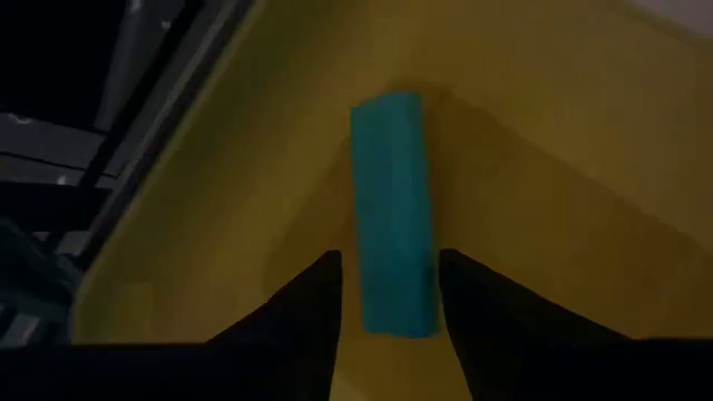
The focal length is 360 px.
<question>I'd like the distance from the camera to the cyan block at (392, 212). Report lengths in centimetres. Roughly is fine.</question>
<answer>12 centimetres</answer>
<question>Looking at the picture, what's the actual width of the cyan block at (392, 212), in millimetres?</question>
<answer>25 millimetres</answer>
